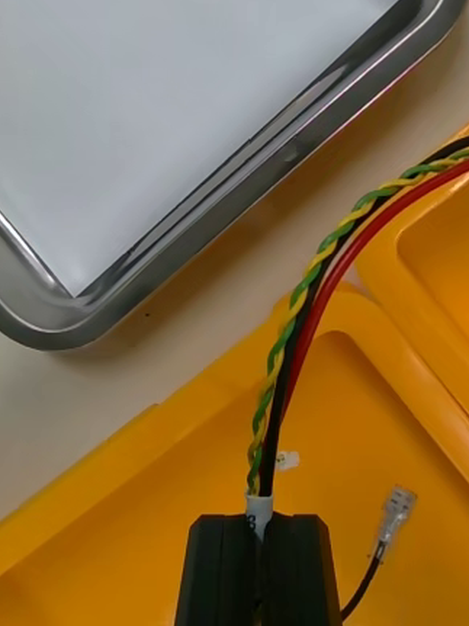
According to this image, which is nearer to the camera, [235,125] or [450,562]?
[235,125]

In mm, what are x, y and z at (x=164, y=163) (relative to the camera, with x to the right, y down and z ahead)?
(-32, -69, 262)

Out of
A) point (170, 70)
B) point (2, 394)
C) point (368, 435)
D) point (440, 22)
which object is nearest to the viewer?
point (440, 22)

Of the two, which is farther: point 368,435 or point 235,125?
point 368,435

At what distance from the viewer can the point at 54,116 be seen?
0.865 feet

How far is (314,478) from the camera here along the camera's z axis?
0.29 m

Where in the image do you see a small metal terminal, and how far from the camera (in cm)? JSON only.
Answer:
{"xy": [392, 511], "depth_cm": 28.9}

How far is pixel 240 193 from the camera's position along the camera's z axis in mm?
232

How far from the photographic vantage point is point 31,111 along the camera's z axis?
26.4 cm

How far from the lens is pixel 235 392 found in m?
0.22

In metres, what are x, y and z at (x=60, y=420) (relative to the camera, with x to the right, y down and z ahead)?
(-0.089, 0.054, 0.305)

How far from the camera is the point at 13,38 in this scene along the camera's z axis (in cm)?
25.7

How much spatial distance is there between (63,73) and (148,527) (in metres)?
0.23

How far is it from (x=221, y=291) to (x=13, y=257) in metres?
0.10

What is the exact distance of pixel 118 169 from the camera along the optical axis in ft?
0.87

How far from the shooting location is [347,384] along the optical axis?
277 millimetres

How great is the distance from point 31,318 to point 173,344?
6.7 cm
